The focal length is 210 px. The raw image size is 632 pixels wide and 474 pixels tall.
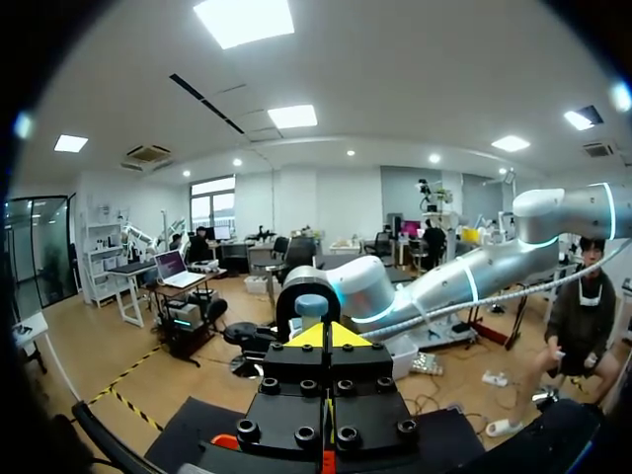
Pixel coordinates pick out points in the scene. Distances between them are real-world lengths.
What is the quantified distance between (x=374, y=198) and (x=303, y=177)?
1.764 m

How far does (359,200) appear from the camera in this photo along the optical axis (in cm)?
487.0

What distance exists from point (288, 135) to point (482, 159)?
405.6 centimetres

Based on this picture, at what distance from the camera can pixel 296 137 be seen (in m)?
3.155

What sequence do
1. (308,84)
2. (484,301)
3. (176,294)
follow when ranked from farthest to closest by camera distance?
1. (308,84)
2. (176,294)
3. (484,301)

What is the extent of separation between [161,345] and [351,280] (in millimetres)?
2361

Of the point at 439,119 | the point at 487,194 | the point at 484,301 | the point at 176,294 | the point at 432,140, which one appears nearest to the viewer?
the point at 484,301

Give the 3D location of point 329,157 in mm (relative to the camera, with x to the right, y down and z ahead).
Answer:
(65, -1888, 4142)

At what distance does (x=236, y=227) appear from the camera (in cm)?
503.4

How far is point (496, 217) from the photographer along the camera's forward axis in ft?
15.504

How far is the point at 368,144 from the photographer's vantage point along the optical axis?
11.071 feet

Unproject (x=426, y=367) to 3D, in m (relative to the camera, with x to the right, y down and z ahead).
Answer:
(0.792, 0.959, 1.328)

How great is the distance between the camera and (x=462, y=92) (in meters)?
1.472

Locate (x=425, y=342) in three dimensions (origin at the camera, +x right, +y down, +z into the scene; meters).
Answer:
(0.909, 0.876, 1.637)

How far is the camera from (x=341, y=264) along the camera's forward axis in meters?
2.039

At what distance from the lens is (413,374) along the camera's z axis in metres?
1.336

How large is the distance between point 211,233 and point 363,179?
4113 mm

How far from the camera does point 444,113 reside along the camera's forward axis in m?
2.054

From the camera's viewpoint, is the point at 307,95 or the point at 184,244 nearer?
the point at 307,95

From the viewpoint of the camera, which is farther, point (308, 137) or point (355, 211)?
point (355, 211)

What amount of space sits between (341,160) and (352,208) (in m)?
1.172

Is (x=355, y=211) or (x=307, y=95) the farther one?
(x=355, y=211)

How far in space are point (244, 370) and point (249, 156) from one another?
3.690m
